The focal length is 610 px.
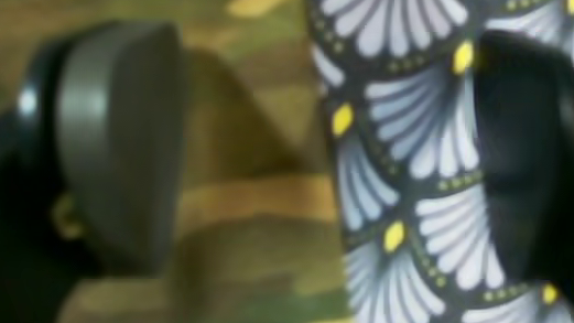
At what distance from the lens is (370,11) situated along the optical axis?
116 mm

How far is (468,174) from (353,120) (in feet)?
0.087

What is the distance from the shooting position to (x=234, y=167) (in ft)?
0.399

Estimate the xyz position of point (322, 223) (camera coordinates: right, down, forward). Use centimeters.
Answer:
(0.7, 1.2, 12.3)

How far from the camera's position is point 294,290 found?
126 mm

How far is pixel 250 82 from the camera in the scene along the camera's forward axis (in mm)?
118

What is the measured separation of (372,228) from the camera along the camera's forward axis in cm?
12.5

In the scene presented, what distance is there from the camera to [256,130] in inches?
4.74

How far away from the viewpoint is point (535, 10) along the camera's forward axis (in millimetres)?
115

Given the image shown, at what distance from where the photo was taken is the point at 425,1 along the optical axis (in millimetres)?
115

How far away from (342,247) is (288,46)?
0.138ft

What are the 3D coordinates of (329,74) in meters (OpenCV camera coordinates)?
(0.009, -0.017, 0.119)

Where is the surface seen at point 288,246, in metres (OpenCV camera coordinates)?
(0.001, 0.017, 0.124)

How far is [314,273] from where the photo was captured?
125mm
